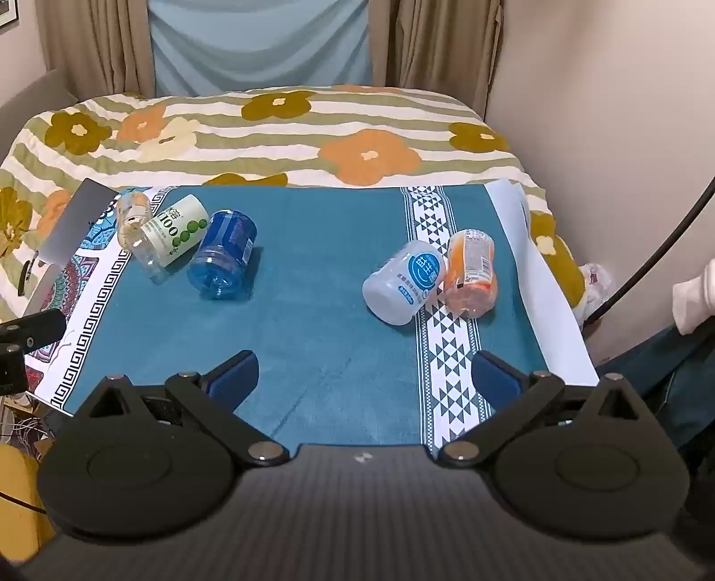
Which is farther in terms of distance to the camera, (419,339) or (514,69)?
(514,69)

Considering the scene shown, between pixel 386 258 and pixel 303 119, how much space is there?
801mm

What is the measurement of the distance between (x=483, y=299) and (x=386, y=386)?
13.1 cm

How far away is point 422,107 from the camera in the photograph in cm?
111.6

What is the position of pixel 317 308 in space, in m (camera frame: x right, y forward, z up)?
(-0.048, 0.360, -0.037)

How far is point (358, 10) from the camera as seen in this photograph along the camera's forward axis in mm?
1181

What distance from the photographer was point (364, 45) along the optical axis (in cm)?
132.6

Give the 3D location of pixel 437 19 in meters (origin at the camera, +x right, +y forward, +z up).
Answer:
(0.328, 1.102, 1.104)

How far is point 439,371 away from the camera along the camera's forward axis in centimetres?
31.7

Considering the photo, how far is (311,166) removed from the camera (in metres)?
0.85

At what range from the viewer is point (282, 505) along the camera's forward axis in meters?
0.04

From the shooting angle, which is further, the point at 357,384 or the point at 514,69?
the point at 514,69

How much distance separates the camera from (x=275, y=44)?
1.27 metres

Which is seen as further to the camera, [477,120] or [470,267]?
[477,120]

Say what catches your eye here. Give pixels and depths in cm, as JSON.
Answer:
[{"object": "white cup", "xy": [402, 286], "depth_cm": 31.0}, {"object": "orange cup", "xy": [472, 275], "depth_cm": 32.2}, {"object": "teal cloth", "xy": [322, 313], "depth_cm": 35.6}]

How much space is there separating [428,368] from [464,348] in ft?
0.15

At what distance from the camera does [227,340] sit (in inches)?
12.92

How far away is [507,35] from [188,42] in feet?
4.81
